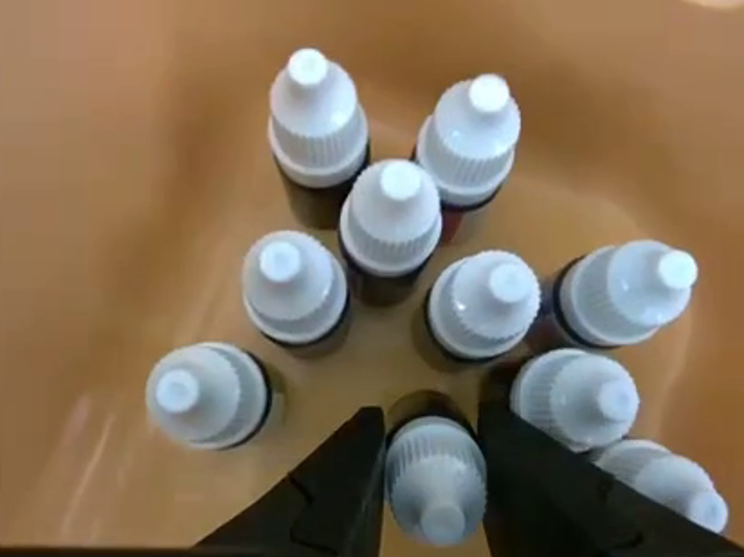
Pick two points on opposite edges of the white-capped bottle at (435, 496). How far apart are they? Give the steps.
Physical span ≈ 2.1 cm
Endpoints: (435, 417), (435, 543)
Span in pixels = 543 - 417 = 126 px
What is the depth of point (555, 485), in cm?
7.2
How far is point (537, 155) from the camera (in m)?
0.128
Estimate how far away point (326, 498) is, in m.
0.068
